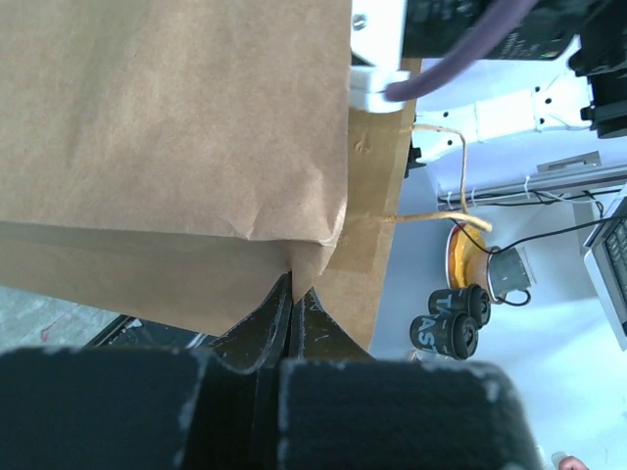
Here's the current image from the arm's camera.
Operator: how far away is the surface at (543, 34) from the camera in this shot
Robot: Approx. 18.6 cm.
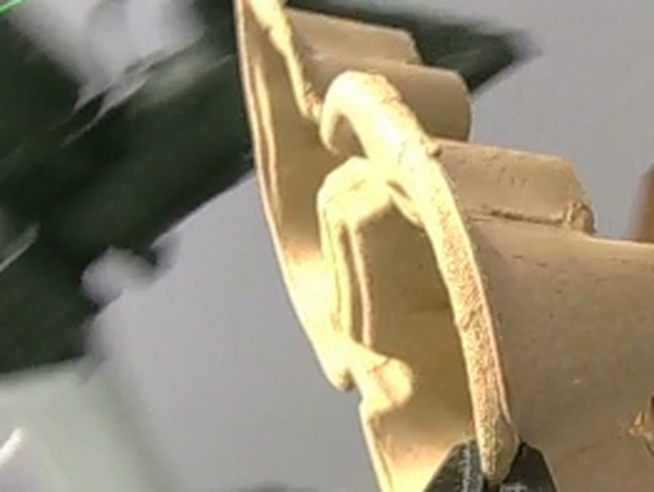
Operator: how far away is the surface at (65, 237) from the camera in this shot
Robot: Approx. 45.2 cm.
